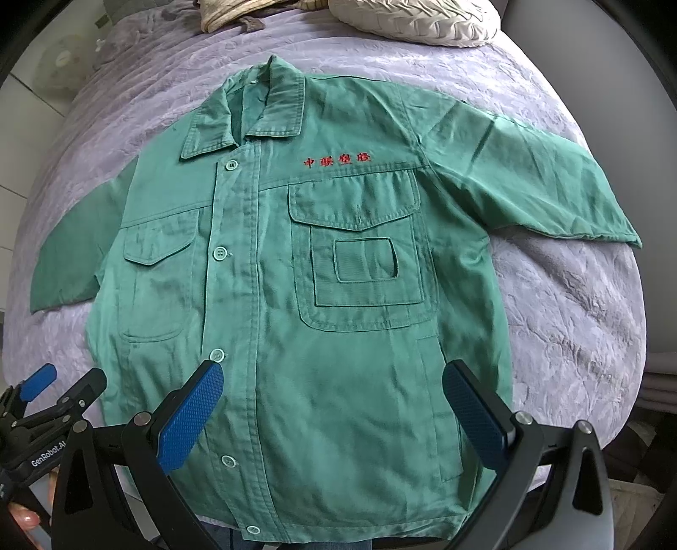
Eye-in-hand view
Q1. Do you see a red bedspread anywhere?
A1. No.

